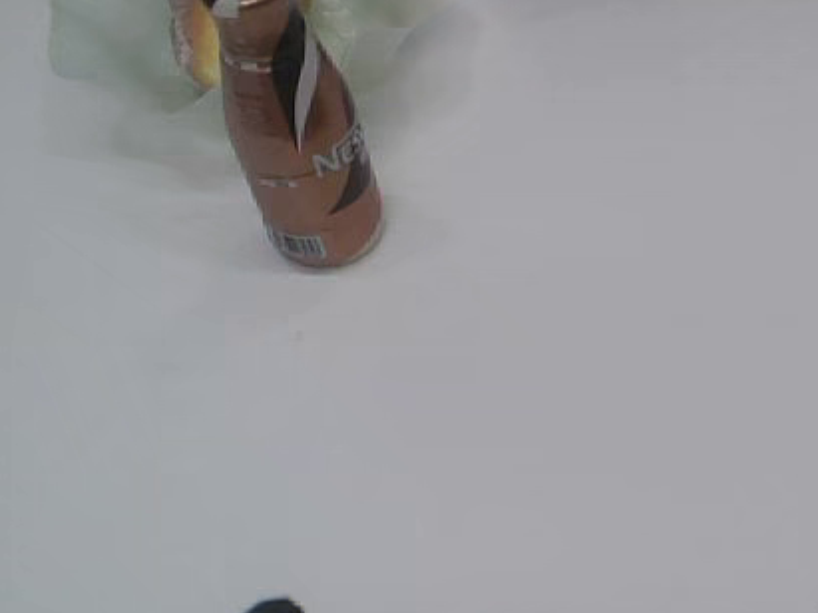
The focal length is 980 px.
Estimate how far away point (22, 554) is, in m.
0.397
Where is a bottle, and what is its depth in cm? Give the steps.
Pixel: (293, 122)
Endpoints: (229, 128), (347, 89)
Apparent size = sqrt((347 - 229)**2 + (128 - 89)**2) = 124 px
True size ~ 5.2 cm
Distance = focal length * true size / apparent size = 980 * 5.2 / 124 = 41.1 cm
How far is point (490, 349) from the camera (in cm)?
44.0
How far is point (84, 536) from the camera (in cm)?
39.9
